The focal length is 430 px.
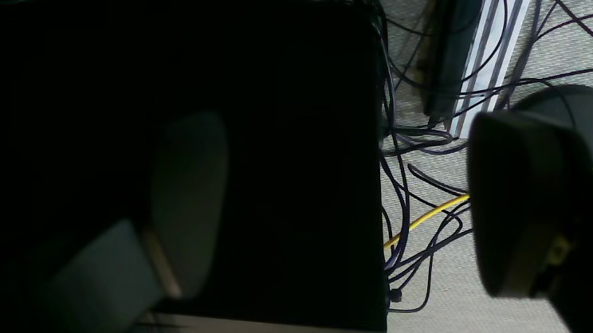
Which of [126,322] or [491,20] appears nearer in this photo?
[126,322]

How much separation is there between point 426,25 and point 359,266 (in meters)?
0.447

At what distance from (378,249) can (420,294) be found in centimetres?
81.2

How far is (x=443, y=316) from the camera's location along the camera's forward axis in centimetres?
106.0

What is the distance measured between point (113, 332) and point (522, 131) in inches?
3.17

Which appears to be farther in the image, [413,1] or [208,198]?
[413,1]

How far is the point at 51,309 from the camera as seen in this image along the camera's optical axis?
6.8 centimetres

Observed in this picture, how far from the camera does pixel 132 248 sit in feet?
0.269

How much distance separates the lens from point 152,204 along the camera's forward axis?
0.083m

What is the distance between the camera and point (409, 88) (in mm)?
658

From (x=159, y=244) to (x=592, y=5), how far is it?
68.5 centimetres

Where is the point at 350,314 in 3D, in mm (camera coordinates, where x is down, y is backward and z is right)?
(88, -256, 33)

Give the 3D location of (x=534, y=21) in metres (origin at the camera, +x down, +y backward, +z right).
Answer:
(-0.202, -0.560, 0.330)

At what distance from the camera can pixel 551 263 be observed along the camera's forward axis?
2.92 inches

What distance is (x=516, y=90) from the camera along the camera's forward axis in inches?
24.91

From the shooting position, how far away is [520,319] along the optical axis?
40.43 inches

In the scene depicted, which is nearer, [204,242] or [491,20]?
[204,242]
